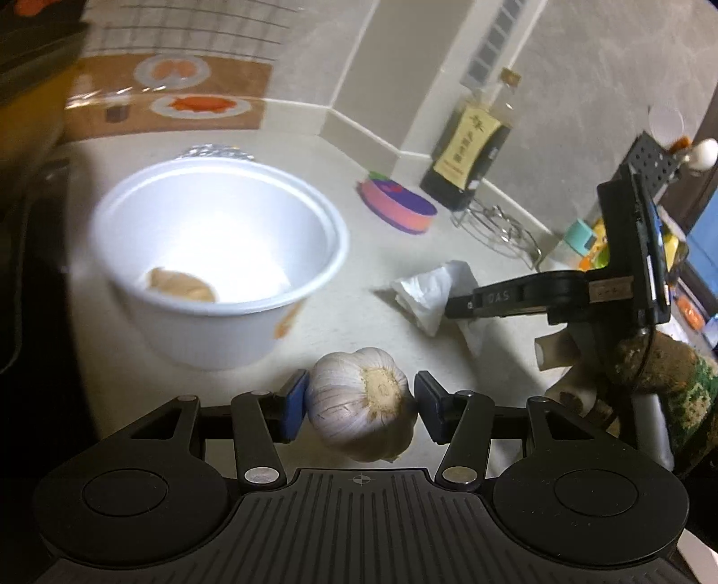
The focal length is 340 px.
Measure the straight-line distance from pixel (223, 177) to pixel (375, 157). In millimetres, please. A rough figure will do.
roughly 366 mm
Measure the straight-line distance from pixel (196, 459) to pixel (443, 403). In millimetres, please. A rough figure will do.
roughly 79 mm
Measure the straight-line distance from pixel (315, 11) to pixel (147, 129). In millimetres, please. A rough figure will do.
roughly 322 mm
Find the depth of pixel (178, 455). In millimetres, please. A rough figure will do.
About 61 mm.
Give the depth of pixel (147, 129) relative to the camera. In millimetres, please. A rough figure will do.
363 mm from the camera.
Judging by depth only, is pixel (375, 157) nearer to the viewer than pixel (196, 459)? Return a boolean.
False
